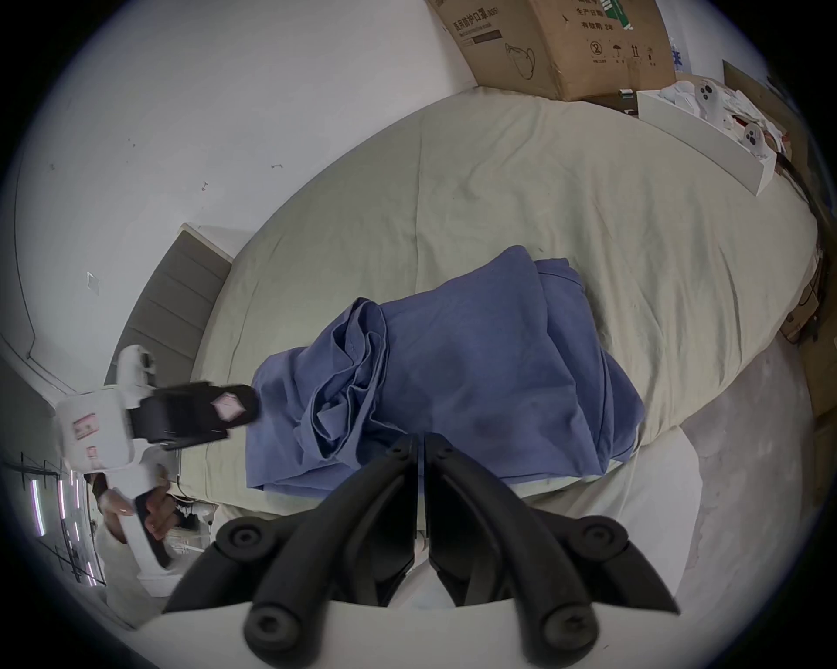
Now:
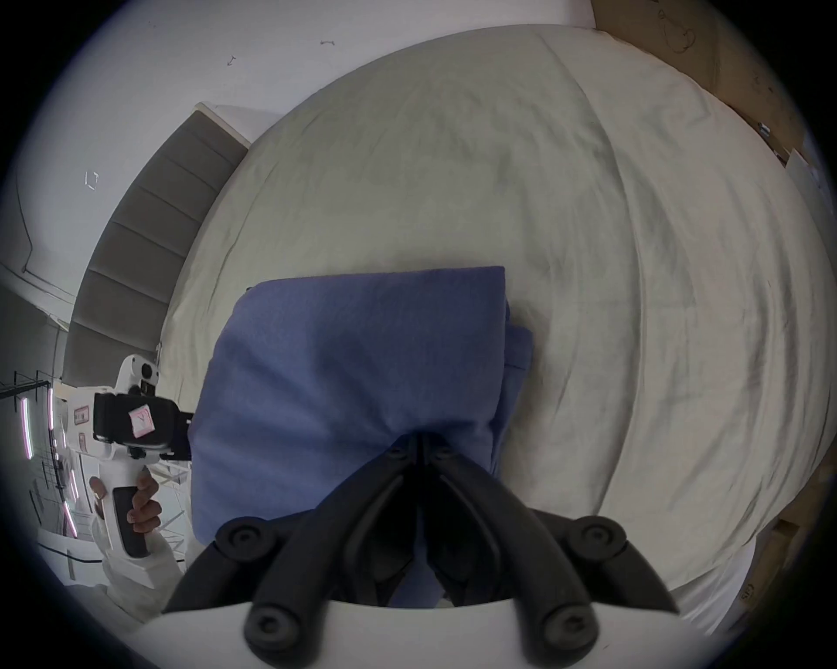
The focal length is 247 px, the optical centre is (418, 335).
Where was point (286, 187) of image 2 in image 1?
[267, 301]
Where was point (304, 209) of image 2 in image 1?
[279, 315]
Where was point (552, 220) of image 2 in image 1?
[380, 293]
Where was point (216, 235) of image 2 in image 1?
[221, 338]
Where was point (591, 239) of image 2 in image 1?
[396, 294]
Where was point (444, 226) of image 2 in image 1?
[339, 311]
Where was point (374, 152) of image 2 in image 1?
[312, 274]
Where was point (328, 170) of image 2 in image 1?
[289, 288]
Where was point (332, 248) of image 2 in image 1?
[295, 334]
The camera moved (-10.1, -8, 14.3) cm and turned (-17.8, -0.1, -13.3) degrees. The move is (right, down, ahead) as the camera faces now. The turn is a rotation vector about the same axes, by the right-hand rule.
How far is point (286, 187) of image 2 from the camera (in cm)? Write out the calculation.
In image 1: (267, 301)
Lens distortion: too large to triangulate
Estimated depth ≈ 28.0 cm
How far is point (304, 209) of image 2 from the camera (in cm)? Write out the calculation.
In image 1: (279, 315)
Lens distortion: too large to triangulate
Estimated depth ≈ 23.2 cm
